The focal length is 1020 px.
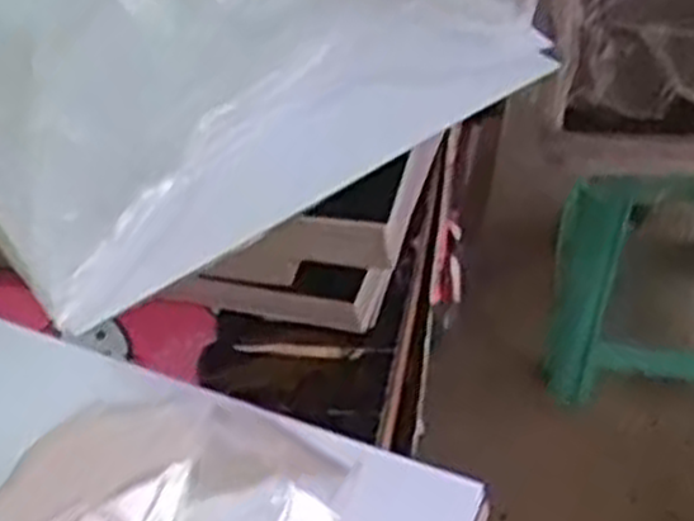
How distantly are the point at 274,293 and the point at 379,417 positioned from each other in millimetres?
126

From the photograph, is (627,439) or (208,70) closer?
(208,70)

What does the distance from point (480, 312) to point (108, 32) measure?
1216mm

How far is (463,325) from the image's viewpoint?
186.4 cm

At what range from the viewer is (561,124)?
131.5 cm

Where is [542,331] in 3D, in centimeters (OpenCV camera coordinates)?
(35.9, 13.0, 187.2)

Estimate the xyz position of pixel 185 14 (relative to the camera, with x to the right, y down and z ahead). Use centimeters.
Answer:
(-11.9, -18.1, 74.4)

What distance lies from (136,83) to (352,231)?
0.182 metres

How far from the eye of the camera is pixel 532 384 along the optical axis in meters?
1.841

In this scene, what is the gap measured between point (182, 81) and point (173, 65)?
0.021 meters

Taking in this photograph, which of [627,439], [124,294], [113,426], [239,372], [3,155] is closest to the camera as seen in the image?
[113,426]

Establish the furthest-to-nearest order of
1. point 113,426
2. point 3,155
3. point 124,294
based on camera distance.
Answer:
point 3,155 → point 124,294 → point 113,426

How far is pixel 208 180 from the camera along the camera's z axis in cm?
65.7

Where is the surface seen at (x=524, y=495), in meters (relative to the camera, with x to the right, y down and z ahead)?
(0.310, 0.409, 1.793)

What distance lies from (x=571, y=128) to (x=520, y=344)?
0.639m

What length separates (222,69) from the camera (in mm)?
705

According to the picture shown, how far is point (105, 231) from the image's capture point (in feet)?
2.050

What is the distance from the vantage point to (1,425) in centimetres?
64.8

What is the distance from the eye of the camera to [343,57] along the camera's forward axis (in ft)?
2.359

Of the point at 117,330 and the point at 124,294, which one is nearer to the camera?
the point at 124,294

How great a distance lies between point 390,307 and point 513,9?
0.808ft

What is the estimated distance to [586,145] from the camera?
4.403 ft

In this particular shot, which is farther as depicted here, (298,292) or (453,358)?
(453,358)
